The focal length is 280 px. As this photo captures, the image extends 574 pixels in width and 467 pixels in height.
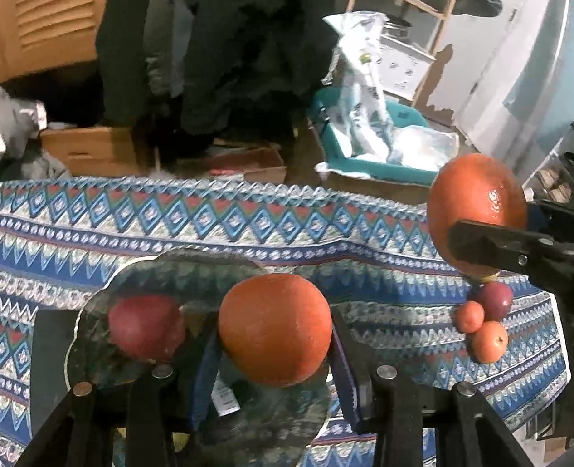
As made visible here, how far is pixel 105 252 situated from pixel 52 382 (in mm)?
169

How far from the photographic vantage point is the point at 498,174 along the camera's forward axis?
10.6cm

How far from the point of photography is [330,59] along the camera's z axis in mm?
447

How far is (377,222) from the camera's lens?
0.384 metres

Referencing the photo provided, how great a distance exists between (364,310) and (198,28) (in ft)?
1.570

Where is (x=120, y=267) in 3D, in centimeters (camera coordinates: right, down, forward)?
(-19.5, 3.8, 28.3)

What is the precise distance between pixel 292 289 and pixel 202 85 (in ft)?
1.475

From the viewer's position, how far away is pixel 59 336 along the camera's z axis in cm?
21.0

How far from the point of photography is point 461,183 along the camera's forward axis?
11.2 cm

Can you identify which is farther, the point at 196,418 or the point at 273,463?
the point at 273,463

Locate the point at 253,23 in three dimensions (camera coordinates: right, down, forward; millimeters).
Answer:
(-50, -348, 362)

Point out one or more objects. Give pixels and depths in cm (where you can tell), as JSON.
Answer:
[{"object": "glass plate", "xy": [184, 272]}, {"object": "bench", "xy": [229, 231], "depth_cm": 33.5}]

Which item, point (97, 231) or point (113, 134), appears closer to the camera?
point (97, 231)

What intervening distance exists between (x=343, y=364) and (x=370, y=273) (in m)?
0.259

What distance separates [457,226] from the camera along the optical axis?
0.357 ft

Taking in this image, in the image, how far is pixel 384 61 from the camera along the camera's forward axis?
622 millimetres

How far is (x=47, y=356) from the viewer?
0.627ft

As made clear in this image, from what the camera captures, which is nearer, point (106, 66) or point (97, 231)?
point (97, 231)
